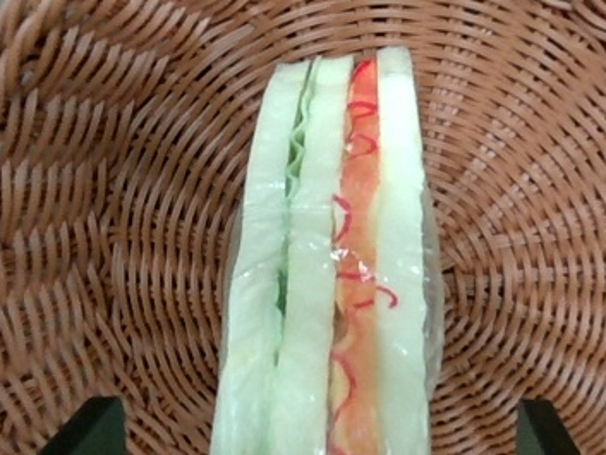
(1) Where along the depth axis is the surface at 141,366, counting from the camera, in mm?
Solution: 265
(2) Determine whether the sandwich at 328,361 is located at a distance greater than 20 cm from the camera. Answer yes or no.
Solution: No.
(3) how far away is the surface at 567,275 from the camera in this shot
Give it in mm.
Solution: 234
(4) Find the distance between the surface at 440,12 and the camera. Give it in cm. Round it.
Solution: 22
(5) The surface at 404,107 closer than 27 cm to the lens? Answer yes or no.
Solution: Yes.
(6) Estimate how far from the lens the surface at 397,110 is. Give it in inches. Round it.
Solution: 7
